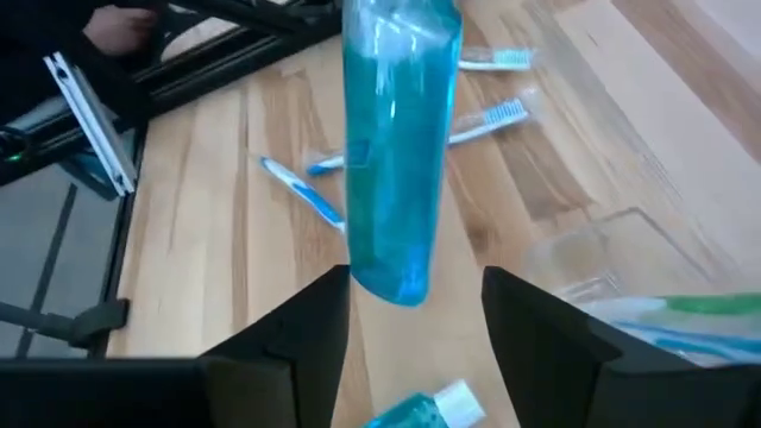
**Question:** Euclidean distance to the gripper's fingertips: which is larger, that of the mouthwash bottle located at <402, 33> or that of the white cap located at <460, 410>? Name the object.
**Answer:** The white cap

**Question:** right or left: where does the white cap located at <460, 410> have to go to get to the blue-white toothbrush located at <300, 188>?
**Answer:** Left

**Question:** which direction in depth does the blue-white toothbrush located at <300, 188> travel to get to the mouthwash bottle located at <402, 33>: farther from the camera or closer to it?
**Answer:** Closer

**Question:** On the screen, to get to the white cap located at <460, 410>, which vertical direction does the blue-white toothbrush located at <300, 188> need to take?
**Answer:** Down

